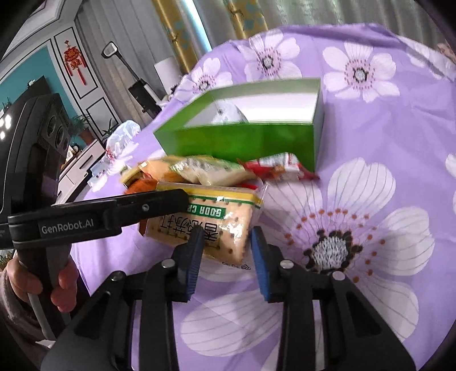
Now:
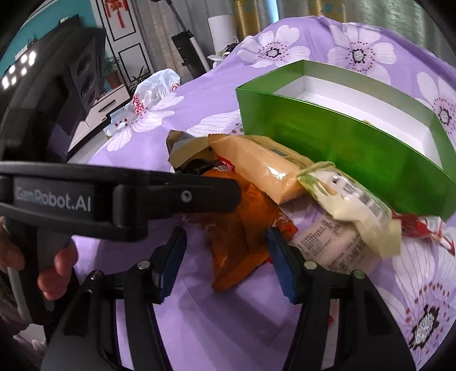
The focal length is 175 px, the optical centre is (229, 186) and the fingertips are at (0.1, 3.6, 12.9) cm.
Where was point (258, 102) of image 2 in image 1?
[174, 137]
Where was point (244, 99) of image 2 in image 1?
[163, 138]
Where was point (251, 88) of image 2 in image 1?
[166, 128]
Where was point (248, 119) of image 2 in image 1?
[170, 151]
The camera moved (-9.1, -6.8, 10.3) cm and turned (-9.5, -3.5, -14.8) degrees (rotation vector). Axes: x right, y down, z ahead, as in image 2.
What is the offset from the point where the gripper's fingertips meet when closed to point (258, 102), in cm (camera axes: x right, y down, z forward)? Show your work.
Same point in image 1: (174, 137)
Lens distortion: too large to triangulate
Depth by eye ≈ 16.0 cm
Right of the camera ≈ 3.0 cm
Down from the camera ≈ -8.4 cm
From the fingertips = (right, down, depth) - fingertips = (3.0, -8.4, 16.0) - (0.1, 3.6, 12.9) = (2.9, -12.0, 3.1) cm
Would the fingertips close on that exact spot? no
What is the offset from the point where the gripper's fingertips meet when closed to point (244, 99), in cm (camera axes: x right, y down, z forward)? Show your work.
Same point in image 1: (163, 138)
Lens distortion: too large to triangulate
Depth by eye ≈ 16.9 cm
Right of the camera ≈ 1.7 cm
Down from the camera ≈ -9.2 cm
From the fingertips = (right, down, depth) - fingertips = (1.7, -9.2, 16.9) - (0.1, 3.6, 12.9) = (1.6, -12.8, 4.0) cm
Would the fingertips close on that exact spot? no
